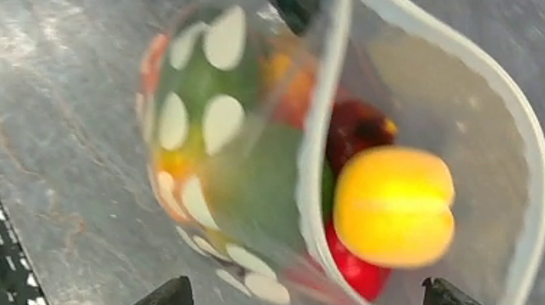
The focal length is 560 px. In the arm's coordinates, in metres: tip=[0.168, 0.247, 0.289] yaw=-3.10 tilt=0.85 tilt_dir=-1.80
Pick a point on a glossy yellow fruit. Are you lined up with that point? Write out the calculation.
Glossy yellow fruit: pixel (395, 191)
Where the gripper would land, going straight down: (238, 243)
Offset right in the image ≈ 0.074 m
Offset up in the image ≈ 0.023 m
Image right, in the arm's axes = (cos(yaw), sin(yaw)) = (cos(-3.10), sin(-3.10)) = (-0.999, -0.042)
Image up, in the arm's axes = (-sin(yaw), cos(yaw)) = (0.042, -0.999)
Move = offset right · image right + offset up · image up = 0.074 · (-0.999, -0.042) + 0.023 · (0.042, -0.999) = (-0.073, -0.026) m
Goal = tip + move = (0.168, 0.247) + (-0.073, -0.026) = (0.095, 0.221) m
Length of the move = √((-0.073)² + (-0.026)²) = 0.077 m
Lined up (within 0.02 m)? 0.077 ≥ 0.02, so no
